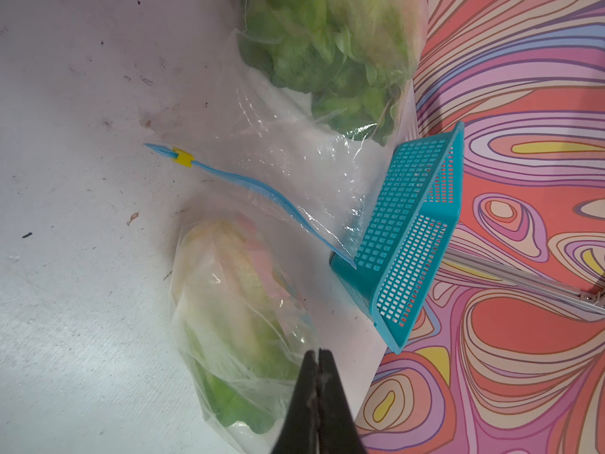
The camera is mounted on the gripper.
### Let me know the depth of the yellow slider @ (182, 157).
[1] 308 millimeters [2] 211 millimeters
2

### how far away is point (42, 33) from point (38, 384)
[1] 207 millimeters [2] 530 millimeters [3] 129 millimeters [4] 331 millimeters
1

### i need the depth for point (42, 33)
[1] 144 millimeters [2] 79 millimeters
1

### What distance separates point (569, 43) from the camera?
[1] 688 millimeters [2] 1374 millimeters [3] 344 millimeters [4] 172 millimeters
3

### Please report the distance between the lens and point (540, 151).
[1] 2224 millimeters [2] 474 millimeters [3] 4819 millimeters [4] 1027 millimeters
2

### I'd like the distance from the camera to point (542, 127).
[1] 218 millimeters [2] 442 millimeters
2

